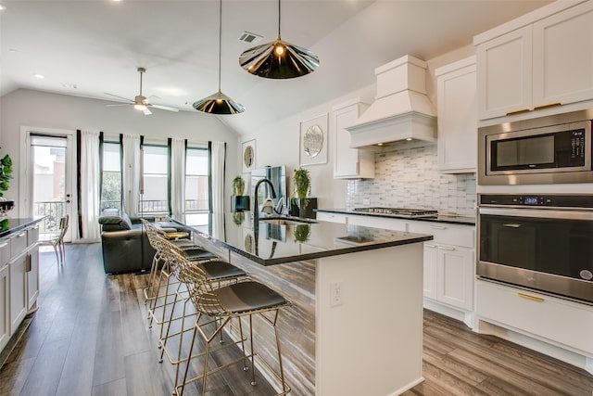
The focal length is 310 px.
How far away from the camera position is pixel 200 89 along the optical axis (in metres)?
6.57

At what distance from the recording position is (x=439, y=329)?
278cm

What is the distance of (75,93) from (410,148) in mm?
7312

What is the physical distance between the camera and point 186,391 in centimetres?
187

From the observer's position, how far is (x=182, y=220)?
2982mm

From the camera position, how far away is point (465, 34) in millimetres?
3314

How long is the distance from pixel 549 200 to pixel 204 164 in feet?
26.1

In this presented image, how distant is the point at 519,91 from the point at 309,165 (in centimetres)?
391

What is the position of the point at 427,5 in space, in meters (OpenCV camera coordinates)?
(1.37, -2.01, 3.20)

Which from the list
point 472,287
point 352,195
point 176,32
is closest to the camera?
point 472,287

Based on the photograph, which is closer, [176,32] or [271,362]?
[271,362]

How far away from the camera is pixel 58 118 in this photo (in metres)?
7.03

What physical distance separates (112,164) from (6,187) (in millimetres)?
2349

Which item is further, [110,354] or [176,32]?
[176,32]

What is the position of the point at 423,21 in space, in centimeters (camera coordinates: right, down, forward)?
(140, -193, 337)

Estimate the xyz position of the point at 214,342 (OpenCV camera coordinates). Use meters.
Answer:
(-0.67, 1.18, 2.52)

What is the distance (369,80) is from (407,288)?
3546 millimetres

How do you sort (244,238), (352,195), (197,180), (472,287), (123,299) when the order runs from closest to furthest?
1. (244,238)
2. (472,287)
3. (123,299)
4. (352,195)
5. (197,180)

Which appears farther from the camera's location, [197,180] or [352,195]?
[197,180]

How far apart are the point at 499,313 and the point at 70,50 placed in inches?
258

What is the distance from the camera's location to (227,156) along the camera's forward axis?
898 cm

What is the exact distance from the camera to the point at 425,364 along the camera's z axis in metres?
2.18

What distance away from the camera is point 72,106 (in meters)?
7.15
